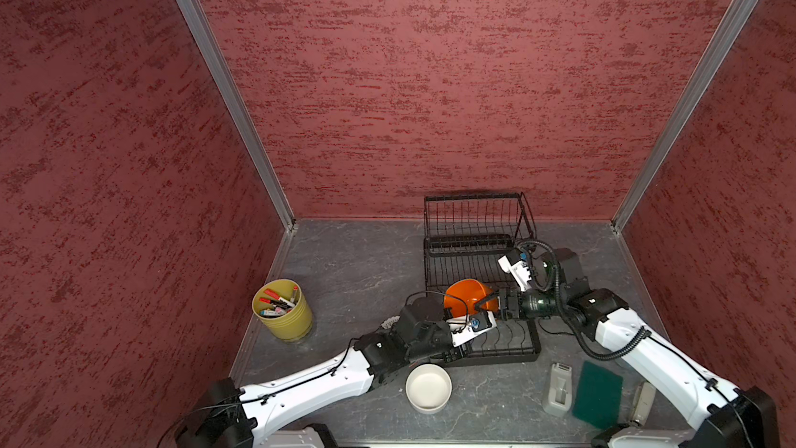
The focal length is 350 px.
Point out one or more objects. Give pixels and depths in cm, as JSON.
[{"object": "green sponge pad", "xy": [598, 398], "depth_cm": 85.2}]
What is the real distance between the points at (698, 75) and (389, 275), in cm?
97.9
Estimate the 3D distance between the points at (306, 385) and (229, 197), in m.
0.673
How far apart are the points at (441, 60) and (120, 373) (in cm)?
92.0
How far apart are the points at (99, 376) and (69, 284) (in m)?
0.162
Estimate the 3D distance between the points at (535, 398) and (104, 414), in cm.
84.9
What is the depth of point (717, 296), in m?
0.834
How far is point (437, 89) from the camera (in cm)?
90.2
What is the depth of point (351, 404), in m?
0.838
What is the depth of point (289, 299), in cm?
91.4
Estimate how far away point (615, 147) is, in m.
1.045
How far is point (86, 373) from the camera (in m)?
0.550
